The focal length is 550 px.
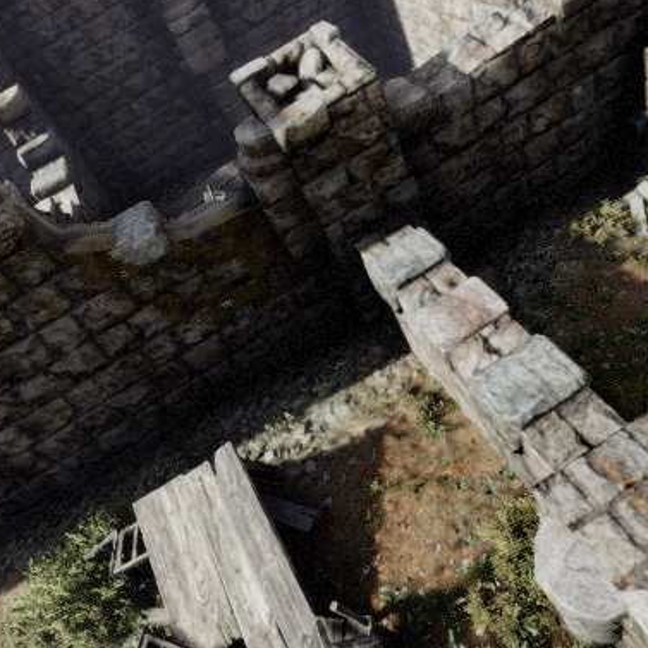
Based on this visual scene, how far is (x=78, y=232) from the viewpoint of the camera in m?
6.55

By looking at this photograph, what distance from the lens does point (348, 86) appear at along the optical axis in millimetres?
6032

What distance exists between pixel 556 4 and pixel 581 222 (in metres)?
3.05

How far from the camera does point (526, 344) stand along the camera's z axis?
16.4ft

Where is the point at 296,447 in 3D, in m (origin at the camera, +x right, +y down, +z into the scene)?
(-0.34, 1.62, 7.28)

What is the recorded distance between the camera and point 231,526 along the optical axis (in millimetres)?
5967

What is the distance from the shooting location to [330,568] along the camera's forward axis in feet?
19.6

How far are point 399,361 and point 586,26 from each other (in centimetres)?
508

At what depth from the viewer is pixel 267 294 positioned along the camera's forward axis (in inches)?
299

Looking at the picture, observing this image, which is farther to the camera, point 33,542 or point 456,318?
point 33,542

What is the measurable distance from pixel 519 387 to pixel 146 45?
1305 cm

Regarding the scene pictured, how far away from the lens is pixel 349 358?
26.6ft

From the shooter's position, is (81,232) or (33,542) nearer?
(81,232)

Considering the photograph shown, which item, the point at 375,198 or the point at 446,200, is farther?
the point at 446,200

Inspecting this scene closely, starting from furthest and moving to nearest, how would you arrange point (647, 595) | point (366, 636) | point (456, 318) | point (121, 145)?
point (121, 145) > point (456, 318) > point (366, 636) > point (647, 595)

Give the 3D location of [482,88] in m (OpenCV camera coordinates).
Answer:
(2.06, -3.05, 6.96)

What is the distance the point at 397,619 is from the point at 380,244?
417cm

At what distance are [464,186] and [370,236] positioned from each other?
1.82m

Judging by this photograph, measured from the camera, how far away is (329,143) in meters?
6.30

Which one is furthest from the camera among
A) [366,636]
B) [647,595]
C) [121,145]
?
[121,145]

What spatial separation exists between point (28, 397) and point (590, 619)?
6.68 metres

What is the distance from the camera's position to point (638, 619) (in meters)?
3.44

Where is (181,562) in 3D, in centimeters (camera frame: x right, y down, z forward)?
(-153, 259, 612)
